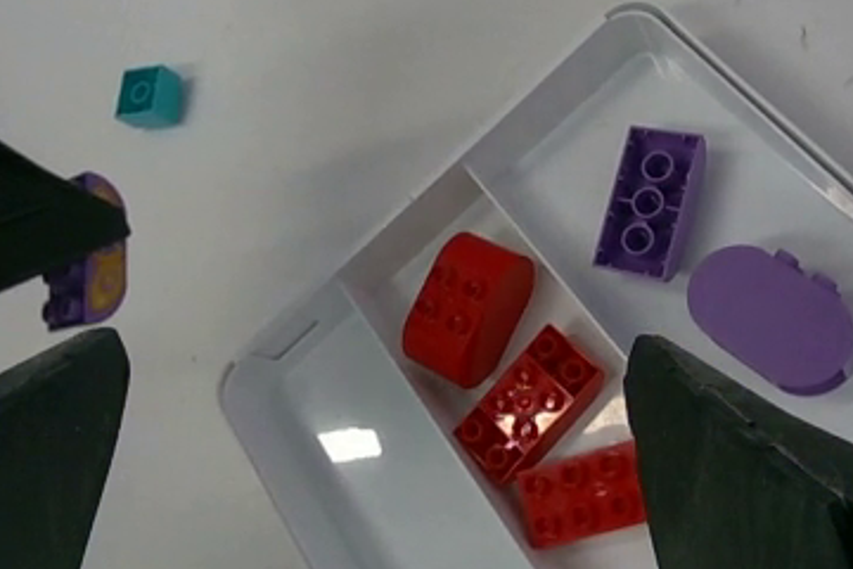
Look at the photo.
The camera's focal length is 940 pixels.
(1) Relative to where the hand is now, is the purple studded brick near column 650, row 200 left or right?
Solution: Right, that's it.
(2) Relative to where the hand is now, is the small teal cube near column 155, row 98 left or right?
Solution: Left, that's it.
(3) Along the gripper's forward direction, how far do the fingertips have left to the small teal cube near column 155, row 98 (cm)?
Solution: About 32.9 cm.
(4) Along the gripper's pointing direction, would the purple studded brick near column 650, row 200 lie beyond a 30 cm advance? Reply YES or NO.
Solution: NO.
